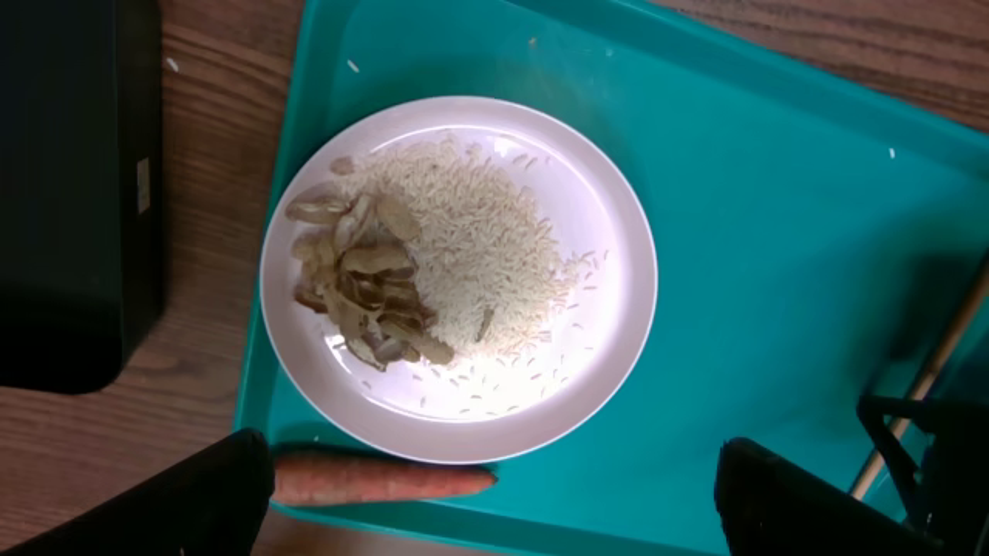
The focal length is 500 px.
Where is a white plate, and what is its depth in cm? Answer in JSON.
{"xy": [430, 414], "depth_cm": 27.8}
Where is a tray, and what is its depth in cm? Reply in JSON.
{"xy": [812, 187], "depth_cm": 25.2}
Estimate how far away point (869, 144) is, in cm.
24.6
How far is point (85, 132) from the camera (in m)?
0.219
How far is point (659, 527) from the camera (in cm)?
32.6
